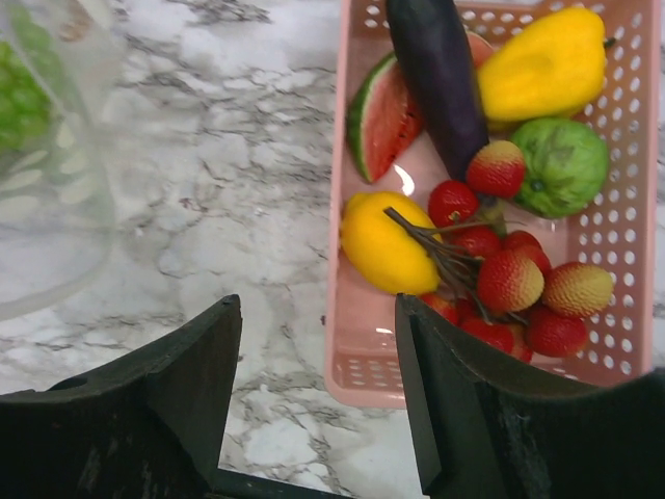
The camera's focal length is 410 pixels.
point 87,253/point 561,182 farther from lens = point 87,253
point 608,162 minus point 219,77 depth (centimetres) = -5
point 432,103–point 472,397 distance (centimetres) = 26
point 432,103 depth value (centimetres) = 28
